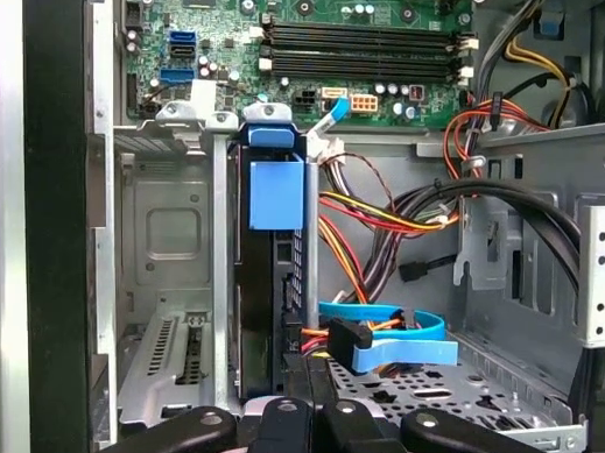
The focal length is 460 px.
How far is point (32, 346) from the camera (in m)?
0.15
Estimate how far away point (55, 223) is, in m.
0.15
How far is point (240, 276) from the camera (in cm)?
18.1
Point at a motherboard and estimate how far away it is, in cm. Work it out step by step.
Position in the image: (274, 5)
Endpoints: (125, 19), (471, 19)
Apparent size = 471 − 125 = 346 px
Actual size ≈ 24.5 cm
Distance from the camera = focal length × actual size / apparent size = 460 × 24.5 / 346 = 32.6 cm
